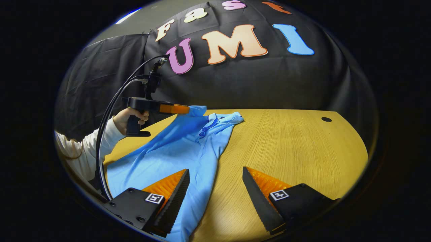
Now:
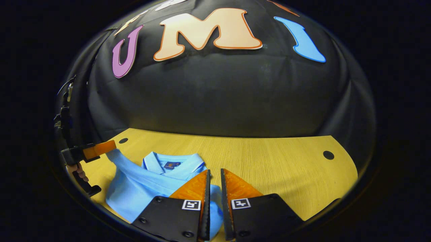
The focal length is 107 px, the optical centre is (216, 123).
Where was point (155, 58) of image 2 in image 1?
[208, 62]
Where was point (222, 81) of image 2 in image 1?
[249, 75]
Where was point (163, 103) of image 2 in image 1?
[216, 88]
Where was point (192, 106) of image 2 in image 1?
[234, 89]
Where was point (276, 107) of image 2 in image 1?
[282, 87]
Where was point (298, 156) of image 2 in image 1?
[299, 117]
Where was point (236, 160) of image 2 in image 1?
[258, 116]
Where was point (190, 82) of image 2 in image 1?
[231, 76]
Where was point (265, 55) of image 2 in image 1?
[270, 57]
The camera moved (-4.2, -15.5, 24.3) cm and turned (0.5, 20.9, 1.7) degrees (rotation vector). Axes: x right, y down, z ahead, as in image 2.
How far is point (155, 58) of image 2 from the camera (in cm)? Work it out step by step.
In image 1: (208, 62)
Lens distortion: too large to triangulate
Estimated depth ≈ 26.8 cm
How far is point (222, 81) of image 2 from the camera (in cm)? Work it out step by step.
In image 1: (249, 75)
Lens distortion: too large to triangulate
Estimated depth ≈ 29.8 cm
